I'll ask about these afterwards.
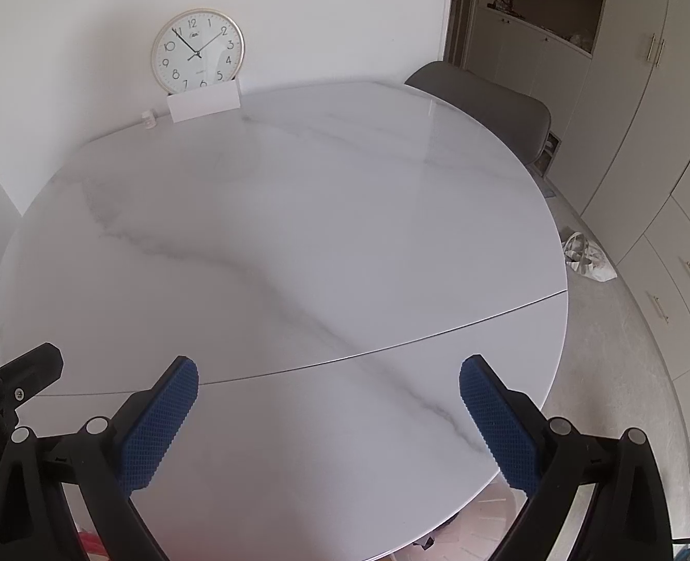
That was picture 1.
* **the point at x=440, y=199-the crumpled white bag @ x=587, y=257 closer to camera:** The point at x=440, y=199
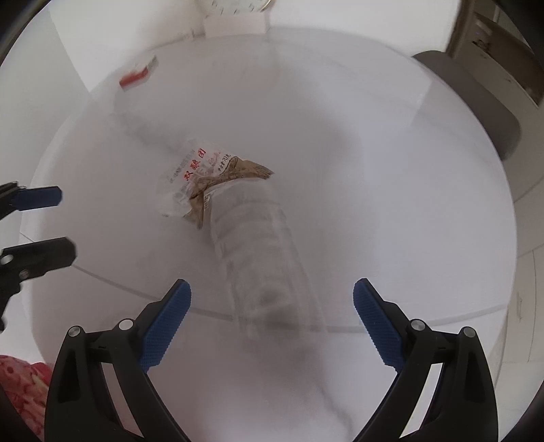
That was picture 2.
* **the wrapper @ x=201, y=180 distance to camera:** 17.9 cm
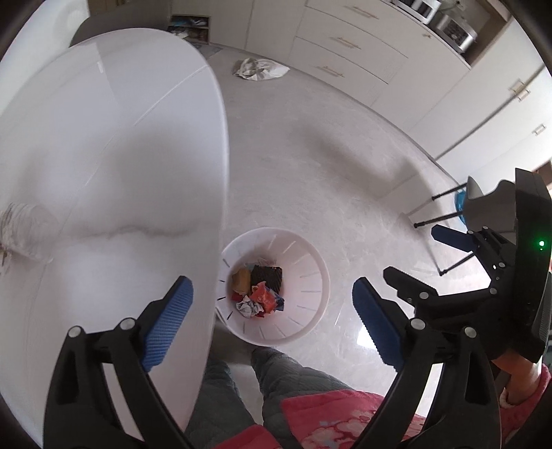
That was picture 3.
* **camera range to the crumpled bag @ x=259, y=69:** 120.9 cm
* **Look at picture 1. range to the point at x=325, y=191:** 51.7 cm
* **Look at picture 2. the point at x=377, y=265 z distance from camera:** 17.6 cm
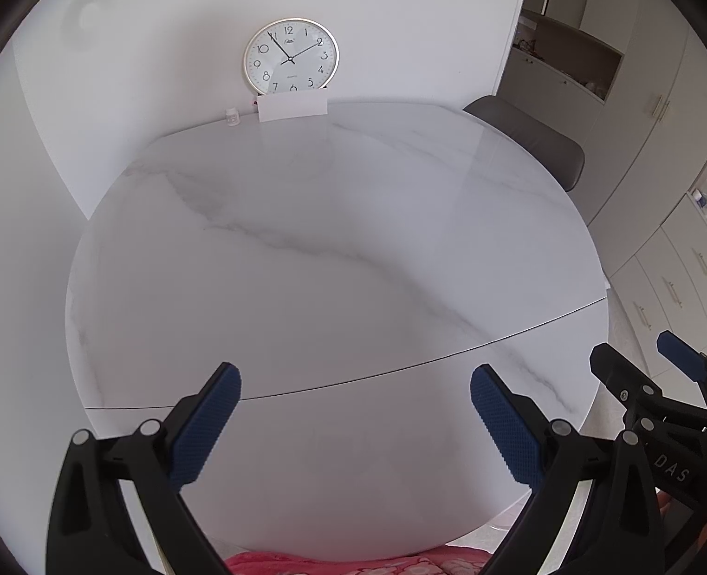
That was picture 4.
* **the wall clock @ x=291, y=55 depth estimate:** 57.1 cm
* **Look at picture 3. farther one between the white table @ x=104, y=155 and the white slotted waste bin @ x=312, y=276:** The white slotted waste bin
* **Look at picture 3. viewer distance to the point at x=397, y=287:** 13.7 cm
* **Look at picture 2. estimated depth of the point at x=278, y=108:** 26.0 cm
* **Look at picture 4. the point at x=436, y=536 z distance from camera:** 24.7 cm
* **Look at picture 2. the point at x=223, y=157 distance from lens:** 18.3 cm
